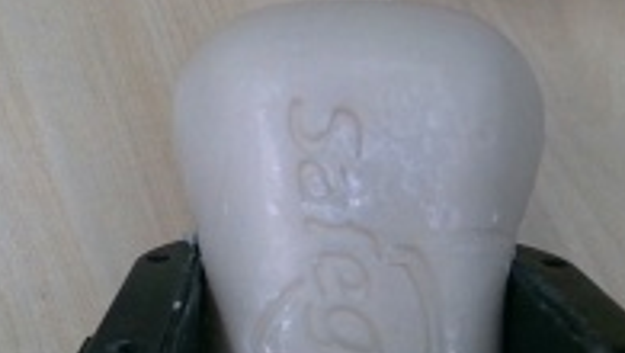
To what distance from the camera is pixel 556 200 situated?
0.555 feet

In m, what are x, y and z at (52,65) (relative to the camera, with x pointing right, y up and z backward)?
(-0.062, 0.026, -0.167)

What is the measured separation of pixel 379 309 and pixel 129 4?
130mm

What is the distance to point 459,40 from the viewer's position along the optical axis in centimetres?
7.6

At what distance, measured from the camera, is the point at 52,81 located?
0.166m

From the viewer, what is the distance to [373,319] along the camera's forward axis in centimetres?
6.6

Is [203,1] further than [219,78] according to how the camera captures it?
Yes

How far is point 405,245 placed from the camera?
6.8cm

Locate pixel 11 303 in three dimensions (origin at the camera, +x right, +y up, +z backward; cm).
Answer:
(-6.9, -2.9, -15.3)

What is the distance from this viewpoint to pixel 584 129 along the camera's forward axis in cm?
17.4

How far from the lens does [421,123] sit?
70 millimetres

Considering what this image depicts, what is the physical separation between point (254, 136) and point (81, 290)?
99mm

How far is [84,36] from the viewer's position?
0.169 m

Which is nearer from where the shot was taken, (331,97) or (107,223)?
(331,97)

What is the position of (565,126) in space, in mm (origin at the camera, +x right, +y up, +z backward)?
(61, 12, -174)

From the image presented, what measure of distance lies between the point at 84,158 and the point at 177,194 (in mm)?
24

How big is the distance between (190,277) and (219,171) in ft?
0.045

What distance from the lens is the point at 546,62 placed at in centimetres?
17.7

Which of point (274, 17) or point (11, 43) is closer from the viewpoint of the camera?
point (274, 17)

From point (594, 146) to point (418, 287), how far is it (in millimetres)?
123
